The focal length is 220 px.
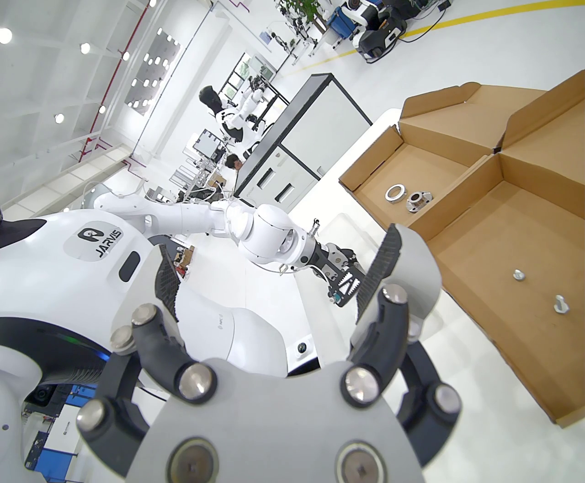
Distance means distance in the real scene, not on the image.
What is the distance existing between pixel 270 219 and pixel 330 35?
5.286 meters

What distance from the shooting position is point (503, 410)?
0.233 metres

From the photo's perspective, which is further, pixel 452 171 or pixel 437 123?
pixel 437 123

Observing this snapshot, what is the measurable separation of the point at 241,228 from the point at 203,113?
5308 millimetres

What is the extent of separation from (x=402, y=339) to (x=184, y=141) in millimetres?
5920

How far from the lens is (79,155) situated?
4.871 m

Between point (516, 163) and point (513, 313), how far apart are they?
22.9cm

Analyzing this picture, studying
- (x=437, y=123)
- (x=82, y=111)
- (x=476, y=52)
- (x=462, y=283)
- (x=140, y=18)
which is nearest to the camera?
(x=462, y=283)

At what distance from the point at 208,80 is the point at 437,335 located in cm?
552.6

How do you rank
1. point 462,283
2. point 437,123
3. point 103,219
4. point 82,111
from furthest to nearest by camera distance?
1. point 82,111
2. point 437,123
3. point 103,219
4. point 462,283

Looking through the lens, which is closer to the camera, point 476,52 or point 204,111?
point 476,52

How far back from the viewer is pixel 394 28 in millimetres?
2767

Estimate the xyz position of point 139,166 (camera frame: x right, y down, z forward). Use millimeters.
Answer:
(-3578, -1631, 5448)

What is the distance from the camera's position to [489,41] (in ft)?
4.943

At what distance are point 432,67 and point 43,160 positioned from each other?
6380 mm

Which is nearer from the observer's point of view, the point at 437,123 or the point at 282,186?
the point at 437,123

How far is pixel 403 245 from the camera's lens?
0.289ft

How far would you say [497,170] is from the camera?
35.8cm

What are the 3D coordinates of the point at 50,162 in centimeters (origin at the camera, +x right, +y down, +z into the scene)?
(-458.7, -136.9, 413.1)

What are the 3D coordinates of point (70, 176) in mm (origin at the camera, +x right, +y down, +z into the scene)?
(-4437, -1157, 4446)

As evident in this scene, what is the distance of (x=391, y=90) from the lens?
2.290 meters

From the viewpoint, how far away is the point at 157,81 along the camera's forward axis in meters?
4.499

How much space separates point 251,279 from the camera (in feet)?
8.278
